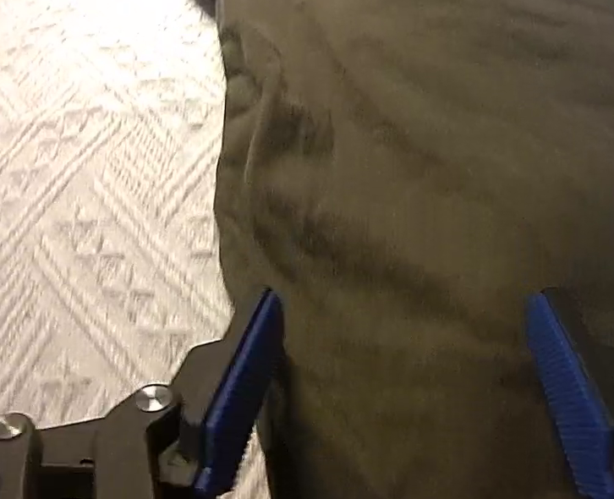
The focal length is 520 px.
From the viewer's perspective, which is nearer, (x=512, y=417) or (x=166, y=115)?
(x=512, y=417)

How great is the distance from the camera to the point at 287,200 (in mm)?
154

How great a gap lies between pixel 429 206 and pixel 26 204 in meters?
0.14

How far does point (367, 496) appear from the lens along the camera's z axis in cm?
11.3

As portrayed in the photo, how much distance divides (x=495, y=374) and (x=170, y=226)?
0.343ft

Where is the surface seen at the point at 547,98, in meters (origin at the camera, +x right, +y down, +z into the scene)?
(0.089, -0.055, 0.173)

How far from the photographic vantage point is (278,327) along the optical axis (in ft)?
0.40

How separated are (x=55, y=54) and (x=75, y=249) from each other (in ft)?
0.34

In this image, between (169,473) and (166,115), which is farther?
(166,115)

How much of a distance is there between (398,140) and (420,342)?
0.222 feet

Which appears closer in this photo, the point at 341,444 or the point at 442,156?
the point at 341,444

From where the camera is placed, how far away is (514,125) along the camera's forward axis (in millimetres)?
164

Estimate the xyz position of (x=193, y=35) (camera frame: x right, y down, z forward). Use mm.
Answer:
(-52, -90, 210)

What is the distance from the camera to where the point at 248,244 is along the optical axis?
0.15 metres

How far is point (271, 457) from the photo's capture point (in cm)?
12.4

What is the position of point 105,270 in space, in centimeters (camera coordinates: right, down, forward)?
(-6.2, 0.8, 15.3)

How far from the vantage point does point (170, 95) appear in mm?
191

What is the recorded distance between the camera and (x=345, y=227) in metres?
0.15

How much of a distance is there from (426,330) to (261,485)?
2.30 inches

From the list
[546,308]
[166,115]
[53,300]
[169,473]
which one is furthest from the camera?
[166,115]

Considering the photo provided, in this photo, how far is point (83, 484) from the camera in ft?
0.25

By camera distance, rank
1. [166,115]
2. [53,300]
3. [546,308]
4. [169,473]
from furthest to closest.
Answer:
[166,115]
[53,300]
[546,308]
[169,473]
